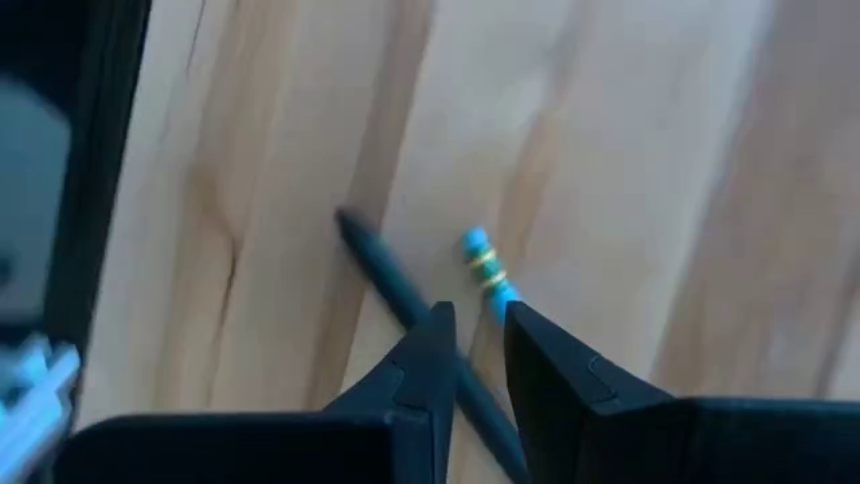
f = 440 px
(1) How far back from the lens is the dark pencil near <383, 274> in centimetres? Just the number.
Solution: 13.7
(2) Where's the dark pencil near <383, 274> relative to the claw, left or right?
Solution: left
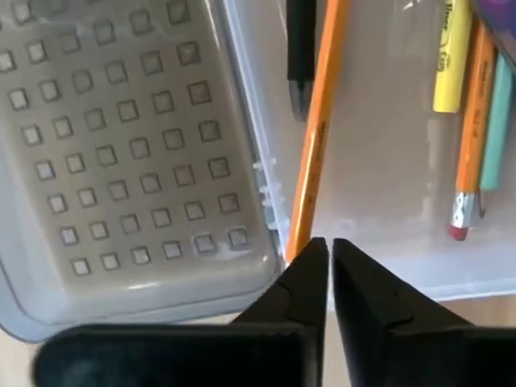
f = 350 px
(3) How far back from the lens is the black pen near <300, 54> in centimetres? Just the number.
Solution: 13.5
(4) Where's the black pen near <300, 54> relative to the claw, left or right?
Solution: left
